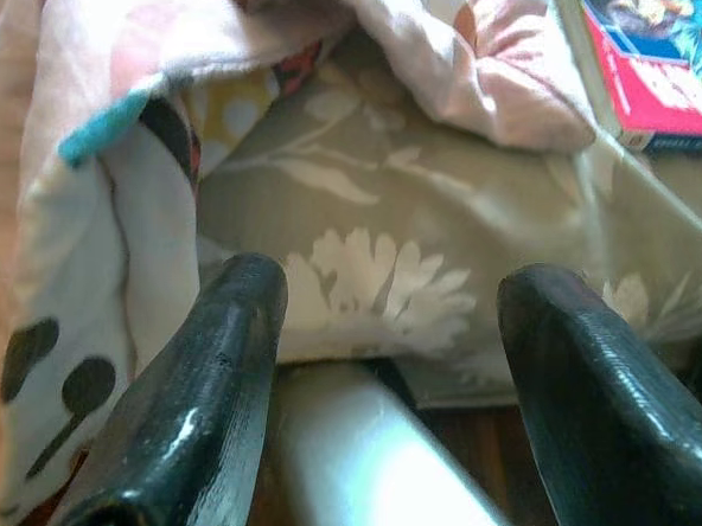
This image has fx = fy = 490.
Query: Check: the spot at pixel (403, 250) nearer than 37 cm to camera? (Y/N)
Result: Y
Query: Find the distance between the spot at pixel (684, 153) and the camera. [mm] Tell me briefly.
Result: Relative to the camera, the spot at pixel (684, 153) sits at a depth of 240 mm.
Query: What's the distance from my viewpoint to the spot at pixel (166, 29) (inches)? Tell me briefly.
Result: The spot at pixel (166, 29) appears at a camera distance of 5.1 in.
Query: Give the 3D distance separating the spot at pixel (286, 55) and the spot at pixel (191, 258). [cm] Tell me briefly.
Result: The distance from the spot at pixel (286, 55) to the spot at pixel (191, 258) is 8.1 cm.
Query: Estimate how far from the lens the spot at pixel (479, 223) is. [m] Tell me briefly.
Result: The spot at pixel (479, 223) sits 0.217 m from the camera.
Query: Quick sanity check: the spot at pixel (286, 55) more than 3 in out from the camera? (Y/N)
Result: Y
